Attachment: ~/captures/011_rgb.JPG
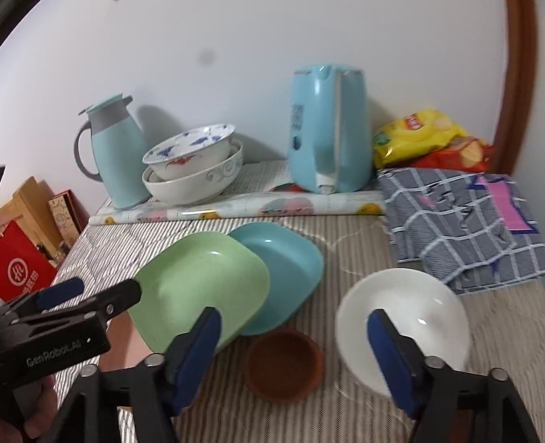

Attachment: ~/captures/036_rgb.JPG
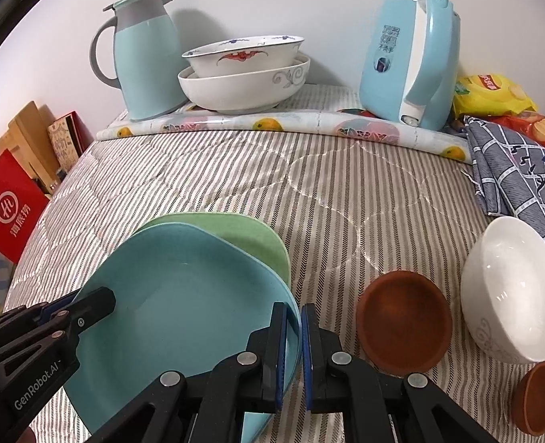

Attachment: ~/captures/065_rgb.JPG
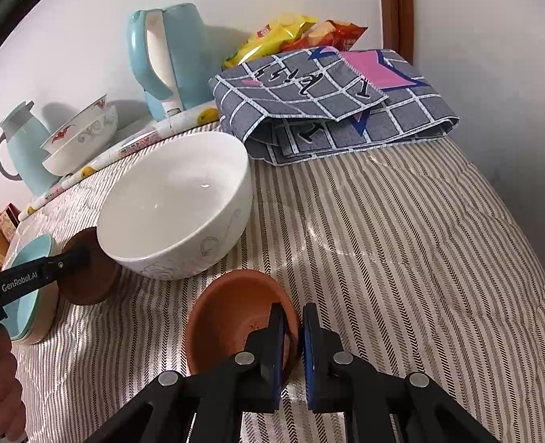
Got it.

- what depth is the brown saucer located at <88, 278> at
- 6.4 inches
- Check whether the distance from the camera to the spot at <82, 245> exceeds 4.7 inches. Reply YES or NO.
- YES
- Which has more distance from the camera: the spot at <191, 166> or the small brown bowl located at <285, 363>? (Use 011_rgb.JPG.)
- The spot at <191, 166>
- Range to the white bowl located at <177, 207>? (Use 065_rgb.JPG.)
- 7.9 inches
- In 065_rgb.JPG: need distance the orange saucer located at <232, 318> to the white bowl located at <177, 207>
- 4.6 inches
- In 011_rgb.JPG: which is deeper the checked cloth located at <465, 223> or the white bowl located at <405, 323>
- The checked cloth
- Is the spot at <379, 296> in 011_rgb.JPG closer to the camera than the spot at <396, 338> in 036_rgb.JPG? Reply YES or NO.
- NO
